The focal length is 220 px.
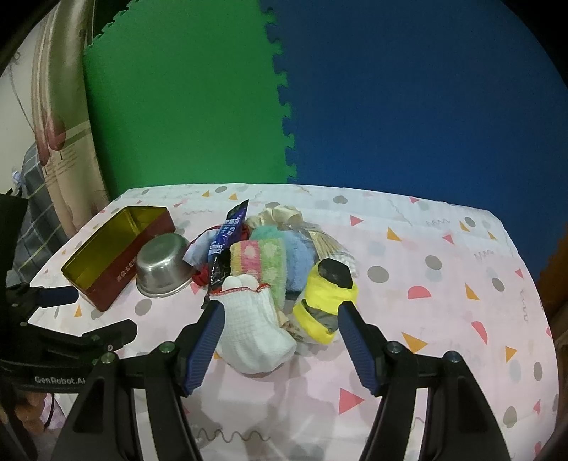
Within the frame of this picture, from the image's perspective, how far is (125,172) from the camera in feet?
2.15

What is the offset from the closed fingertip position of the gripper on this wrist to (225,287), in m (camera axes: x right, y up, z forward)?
(-0.055, -0.006, 0.075)

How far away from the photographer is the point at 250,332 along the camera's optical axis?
0.567 feet

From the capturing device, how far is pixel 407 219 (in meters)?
0.37

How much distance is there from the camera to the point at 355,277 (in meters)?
0.28

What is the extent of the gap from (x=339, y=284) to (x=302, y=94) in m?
0.39

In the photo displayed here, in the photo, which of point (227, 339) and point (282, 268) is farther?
point (282, 268)

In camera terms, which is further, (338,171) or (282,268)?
(338,171)

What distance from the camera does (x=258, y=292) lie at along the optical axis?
20.4 centimetres

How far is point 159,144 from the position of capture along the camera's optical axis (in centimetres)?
54.5

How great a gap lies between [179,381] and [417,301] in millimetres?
280

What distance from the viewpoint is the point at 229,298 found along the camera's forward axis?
190mm

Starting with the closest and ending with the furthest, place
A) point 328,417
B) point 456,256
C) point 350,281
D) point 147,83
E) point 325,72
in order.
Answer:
point 328,417, point 350,281, point 456,256, point 325,72, point 147,83

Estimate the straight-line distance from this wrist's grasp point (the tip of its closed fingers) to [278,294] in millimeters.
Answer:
100

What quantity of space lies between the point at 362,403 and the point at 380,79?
0.52 meters

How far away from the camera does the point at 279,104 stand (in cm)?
40.6

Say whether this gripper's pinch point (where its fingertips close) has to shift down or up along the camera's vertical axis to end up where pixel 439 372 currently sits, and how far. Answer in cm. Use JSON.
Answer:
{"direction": "down", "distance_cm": 1.7}

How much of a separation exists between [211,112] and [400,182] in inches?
19.08

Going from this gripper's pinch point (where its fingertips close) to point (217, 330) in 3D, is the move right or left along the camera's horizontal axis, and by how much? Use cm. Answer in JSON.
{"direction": "left", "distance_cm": 3.4}

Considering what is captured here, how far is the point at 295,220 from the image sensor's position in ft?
1.11

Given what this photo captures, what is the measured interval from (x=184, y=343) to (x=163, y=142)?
0.66m

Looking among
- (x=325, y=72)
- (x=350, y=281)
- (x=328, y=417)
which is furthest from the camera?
(x=325, y=72)

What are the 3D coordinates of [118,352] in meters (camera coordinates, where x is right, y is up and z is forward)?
(-0.219, -0.145, 0.205)

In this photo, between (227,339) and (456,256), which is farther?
(456,256)

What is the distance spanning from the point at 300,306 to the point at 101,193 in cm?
91.0

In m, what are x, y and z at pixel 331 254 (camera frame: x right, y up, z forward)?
(0.066, -0.013, 0.282)

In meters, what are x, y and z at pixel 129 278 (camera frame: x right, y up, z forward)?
(-0.263, -0.060, 0.311)
